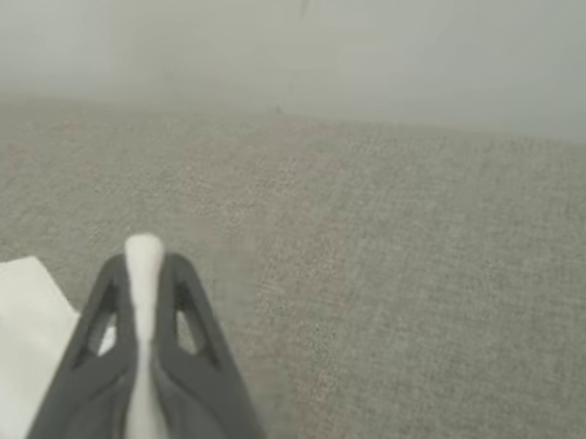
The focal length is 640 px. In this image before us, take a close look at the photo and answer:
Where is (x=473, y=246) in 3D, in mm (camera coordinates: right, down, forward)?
(43, 7, 166)

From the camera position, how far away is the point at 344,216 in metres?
0.172

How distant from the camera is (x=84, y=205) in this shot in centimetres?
18.1

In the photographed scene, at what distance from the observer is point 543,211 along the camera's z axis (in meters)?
0.173

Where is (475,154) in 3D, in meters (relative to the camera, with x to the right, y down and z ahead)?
(0.049, -0.018, 0.188)

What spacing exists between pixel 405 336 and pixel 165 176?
0.081m

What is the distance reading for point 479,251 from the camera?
0.539ft

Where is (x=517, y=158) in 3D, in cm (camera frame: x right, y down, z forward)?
(6.0, -1.7, 18.7)

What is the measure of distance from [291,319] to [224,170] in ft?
0.177

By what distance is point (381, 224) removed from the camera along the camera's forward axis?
0.170 metres

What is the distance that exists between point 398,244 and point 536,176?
0.144 feet

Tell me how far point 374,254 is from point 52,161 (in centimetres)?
10.4

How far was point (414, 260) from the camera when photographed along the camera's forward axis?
16.3 cm

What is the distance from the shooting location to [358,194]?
0.583ft

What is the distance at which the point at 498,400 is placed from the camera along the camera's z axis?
5.47 inches

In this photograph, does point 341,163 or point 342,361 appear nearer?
point 342,361

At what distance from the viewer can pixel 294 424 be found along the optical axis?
0.135 m

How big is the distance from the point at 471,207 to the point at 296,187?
0.146 ft

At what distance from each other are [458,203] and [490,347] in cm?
4.2
